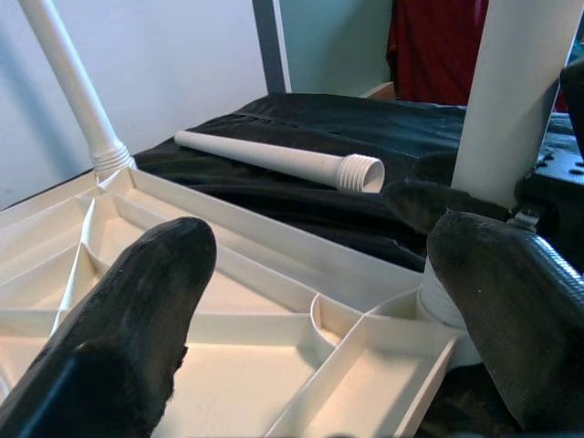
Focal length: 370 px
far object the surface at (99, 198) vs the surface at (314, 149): surface at (314, 149)
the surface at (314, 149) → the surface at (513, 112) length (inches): 13.6
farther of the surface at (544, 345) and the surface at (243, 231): surface at (243, 231)
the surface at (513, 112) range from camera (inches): 5.9
